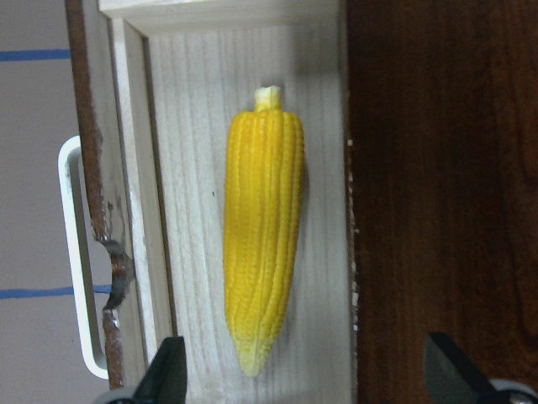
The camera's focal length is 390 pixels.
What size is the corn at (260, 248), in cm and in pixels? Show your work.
True span: about 19.3 cm
Opposite edges: (254, 376), (268, 87)
Apparent span = sqrt((268 - 254)^2 + (376 - 87)^2) = 289 px
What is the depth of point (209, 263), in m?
0.277
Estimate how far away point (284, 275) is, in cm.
24.3
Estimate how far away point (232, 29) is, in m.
0.262
